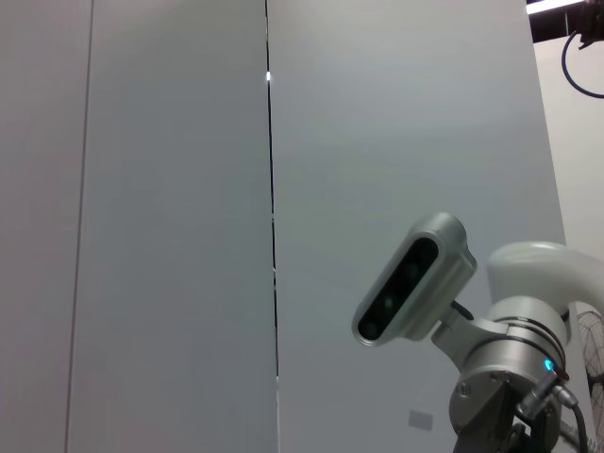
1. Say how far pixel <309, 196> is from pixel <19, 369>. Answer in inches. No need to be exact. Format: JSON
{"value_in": 21}
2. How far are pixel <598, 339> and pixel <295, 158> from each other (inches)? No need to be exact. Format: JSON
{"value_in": 82}
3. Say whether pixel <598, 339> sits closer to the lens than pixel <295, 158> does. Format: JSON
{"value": false}
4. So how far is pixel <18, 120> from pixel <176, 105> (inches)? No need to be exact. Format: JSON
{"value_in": 10}
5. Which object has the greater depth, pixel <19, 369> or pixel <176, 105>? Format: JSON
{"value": "pixel <176, 105>"}
